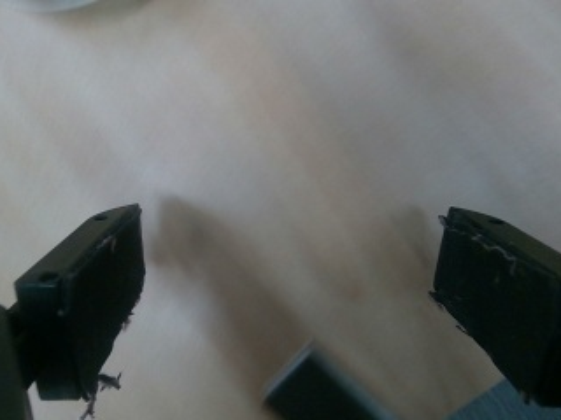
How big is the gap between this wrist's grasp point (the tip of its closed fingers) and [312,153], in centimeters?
2.9

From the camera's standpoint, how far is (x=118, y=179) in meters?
0.12

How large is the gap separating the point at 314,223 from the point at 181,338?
0.06m

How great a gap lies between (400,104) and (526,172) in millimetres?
44

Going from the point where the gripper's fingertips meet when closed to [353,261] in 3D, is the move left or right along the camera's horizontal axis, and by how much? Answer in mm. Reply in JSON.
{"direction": "right", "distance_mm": 23}

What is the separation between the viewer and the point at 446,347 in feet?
0.42

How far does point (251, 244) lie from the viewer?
12.5 centimetres

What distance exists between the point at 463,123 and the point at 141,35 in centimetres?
10.6

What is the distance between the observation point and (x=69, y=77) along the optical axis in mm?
122

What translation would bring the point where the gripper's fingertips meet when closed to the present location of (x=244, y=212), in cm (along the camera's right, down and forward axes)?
(-1.2, -0.6, 1.2)

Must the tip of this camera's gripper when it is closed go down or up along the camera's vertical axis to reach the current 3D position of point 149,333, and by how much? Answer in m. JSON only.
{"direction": "down", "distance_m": 0.036}

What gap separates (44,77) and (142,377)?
4.24 inches

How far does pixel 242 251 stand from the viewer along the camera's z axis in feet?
0.41

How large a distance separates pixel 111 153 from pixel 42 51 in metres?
0.04

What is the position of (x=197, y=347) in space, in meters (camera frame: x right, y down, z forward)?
(-0.028, 0.047, 0.128)

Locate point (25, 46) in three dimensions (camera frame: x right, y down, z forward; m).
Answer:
(-0.086, -0.055, 0.121)

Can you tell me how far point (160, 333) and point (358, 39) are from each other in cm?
11.6

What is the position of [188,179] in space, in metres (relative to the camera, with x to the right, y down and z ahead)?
(-0.030, -0.010, 0.124)

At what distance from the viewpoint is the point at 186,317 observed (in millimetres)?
127

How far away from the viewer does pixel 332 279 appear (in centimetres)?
12.6

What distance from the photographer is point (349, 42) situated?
4.76 inches

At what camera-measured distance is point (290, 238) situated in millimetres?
125
